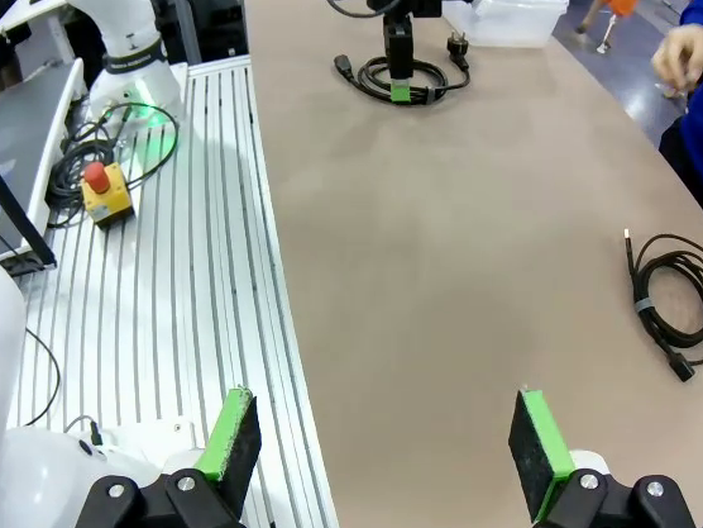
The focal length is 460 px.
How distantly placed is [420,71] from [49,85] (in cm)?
87.1

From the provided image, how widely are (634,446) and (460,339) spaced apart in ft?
0.68

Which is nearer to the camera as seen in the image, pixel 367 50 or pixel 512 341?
pixel 512 341

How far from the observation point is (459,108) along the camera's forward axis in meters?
0.63

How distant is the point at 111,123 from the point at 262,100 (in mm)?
378

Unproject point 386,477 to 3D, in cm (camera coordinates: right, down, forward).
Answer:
(2.8, 17.9, 35.5)

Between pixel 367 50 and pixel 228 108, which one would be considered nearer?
pixel 367 50

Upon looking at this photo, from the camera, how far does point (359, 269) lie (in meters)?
0.47

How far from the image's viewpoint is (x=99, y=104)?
79.4cm

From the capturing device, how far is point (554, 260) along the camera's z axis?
0.48 meters

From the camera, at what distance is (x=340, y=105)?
24.85 inches

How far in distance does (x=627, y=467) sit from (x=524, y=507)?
114 millimetres

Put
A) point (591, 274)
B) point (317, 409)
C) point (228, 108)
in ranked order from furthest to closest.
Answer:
point (228, 108), point (591, 274), point (317, 409)

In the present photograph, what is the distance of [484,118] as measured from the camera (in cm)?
61.8

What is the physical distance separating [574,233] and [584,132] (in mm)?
217

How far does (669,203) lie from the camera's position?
0.54 metres

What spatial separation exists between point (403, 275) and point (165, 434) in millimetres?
347

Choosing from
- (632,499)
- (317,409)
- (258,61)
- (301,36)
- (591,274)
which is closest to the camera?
(632,499)

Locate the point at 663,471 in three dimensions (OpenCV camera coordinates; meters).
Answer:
(0.302, 0.200, 0.338)

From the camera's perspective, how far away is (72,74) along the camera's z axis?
0.89 meters

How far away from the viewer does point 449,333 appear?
0.43m

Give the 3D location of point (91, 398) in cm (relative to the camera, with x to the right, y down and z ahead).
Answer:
(-35.7, 17.8, 53.5)

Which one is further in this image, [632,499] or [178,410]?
[178,410]
